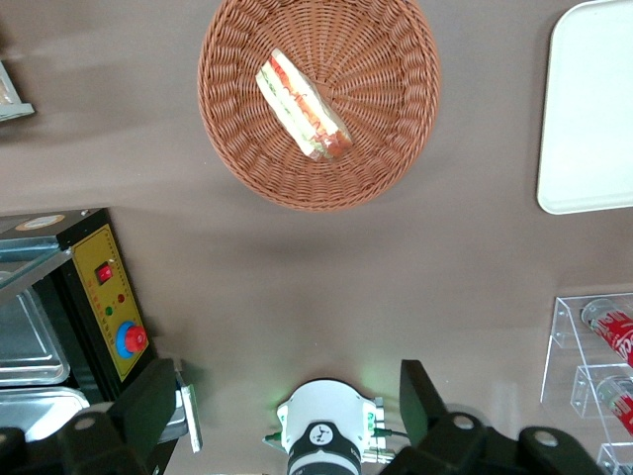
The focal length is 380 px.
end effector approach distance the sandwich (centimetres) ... 29.7
